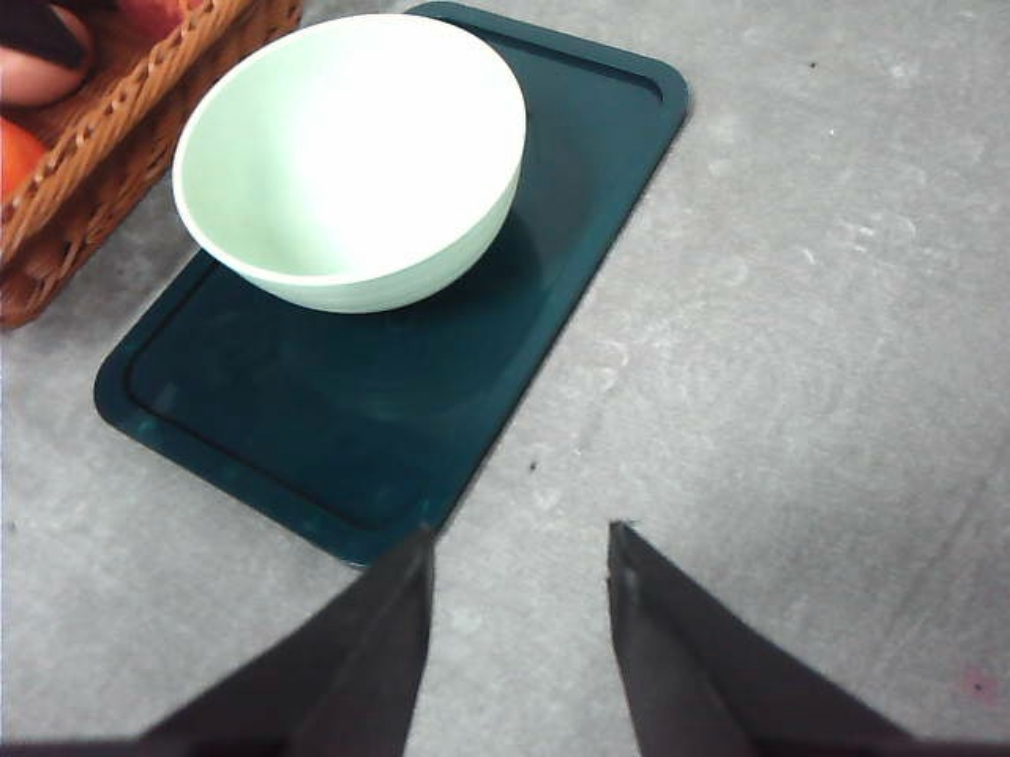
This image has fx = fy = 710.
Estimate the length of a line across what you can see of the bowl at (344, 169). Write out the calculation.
Actual size: about 13.1 cm
Edge pixels: (174, 163), (519, 163)
Size in pixels = 519 - 174 = 345 px
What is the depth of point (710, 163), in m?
0.324
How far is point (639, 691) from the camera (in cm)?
10.1
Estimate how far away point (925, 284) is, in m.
0.286
